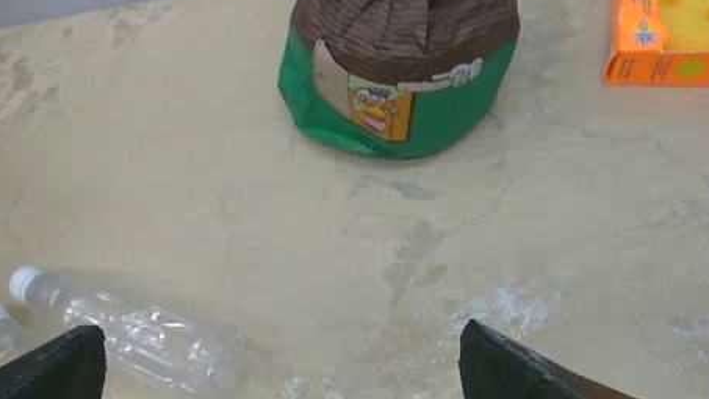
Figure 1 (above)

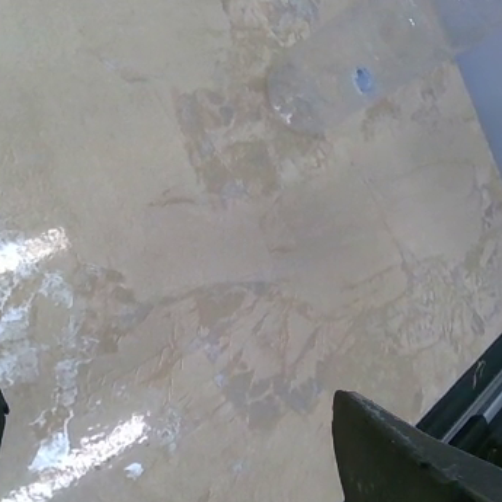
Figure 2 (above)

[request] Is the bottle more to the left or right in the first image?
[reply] Left.
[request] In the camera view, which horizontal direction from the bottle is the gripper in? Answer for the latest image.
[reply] Left.
